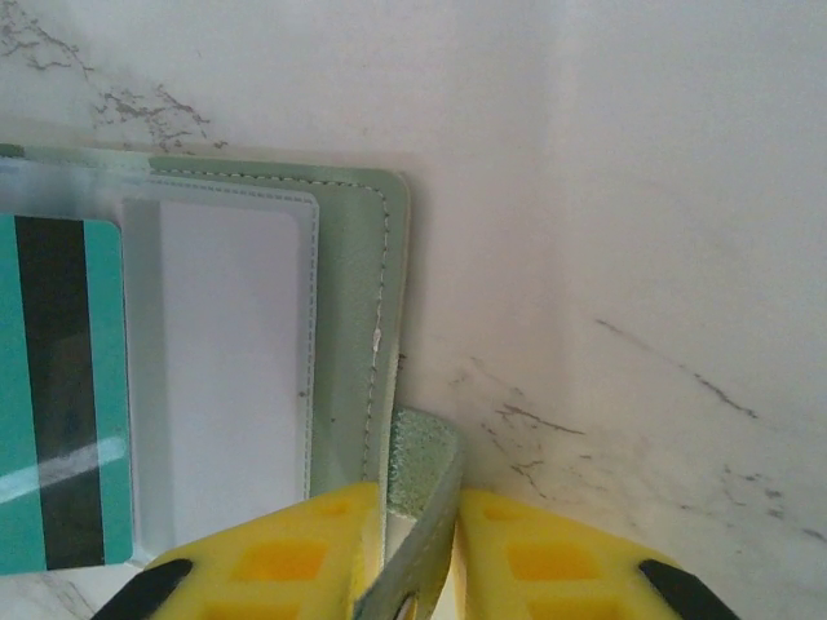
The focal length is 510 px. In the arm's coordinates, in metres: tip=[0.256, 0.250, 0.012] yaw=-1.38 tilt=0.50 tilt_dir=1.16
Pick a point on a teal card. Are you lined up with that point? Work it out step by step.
Teal card: pixel (58, 388)
Where the gripper would land: (416, 510)
Error right in the picture ≈ -0.082 m
Error up in the picture ≈ 0.016 m
Picture right, in the arm's axes = (cos(yaw), sin(yaw)) = (cos(-1.38), sin(-1.38)) = (0.190, -0.982)
Picture up, in the arm's axes = (-sin(yaw), cos(yaw)) = (0.982, 0.190)
Move = error right · picture right + error up · picture up = -0.082 · (0.190, -0.982) + 0.016 · (0.982, 0.190) = (0.000, 0.084) m
Goal = tip + move = (0.256, 0.250) + (0.000, 0.084) = (0.256, 0.334) m
Distance to move = √(0.000² + 0.084²) = 0.084 m
Lined up (within 0.02 m)? 0.084 ≥ 0.02, so no
